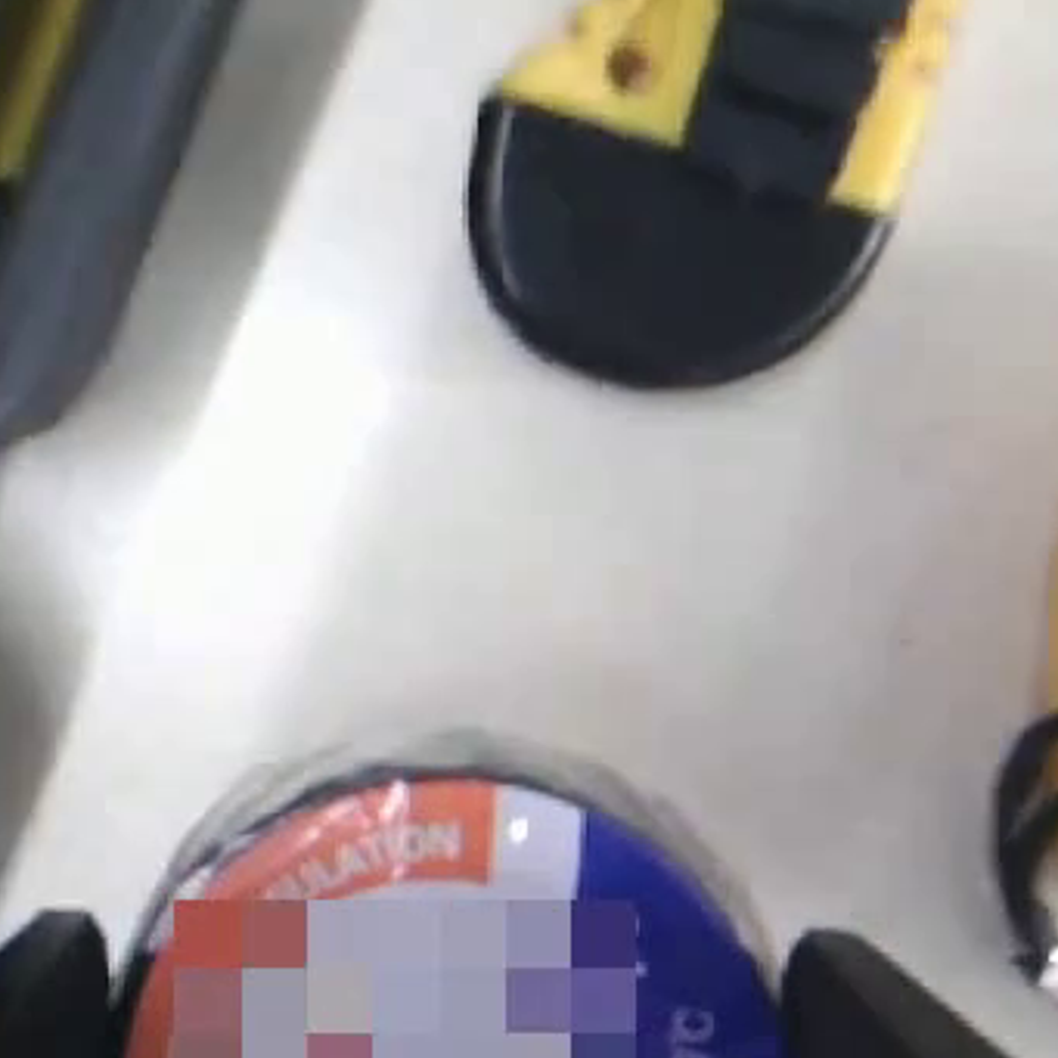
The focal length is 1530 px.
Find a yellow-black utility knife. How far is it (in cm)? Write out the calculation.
Location: (690, 169)
Opposite edges: (473, 178), (904, 178)
Apparent size = 904 - 473 = 431 px
Actual size ≈ 3.8 cm
Depth = focal length × actual size / apparent size = 1530 × 3.8 / 431 = 13.5 cm
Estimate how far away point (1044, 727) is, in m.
0.142
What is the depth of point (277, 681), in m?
0.151
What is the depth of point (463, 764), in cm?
11.5
